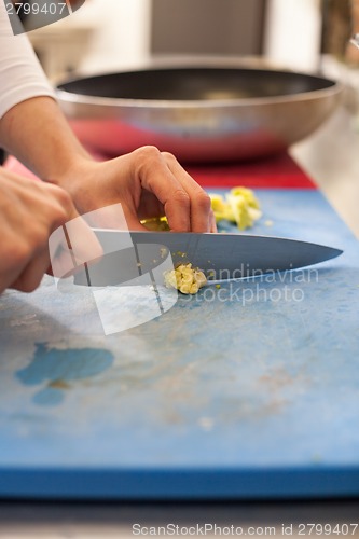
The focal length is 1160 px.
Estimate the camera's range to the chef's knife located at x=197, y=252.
879 millimeters
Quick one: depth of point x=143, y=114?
1113 millimeters
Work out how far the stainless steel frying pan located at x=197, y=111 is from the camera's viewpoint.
1111 millimeters
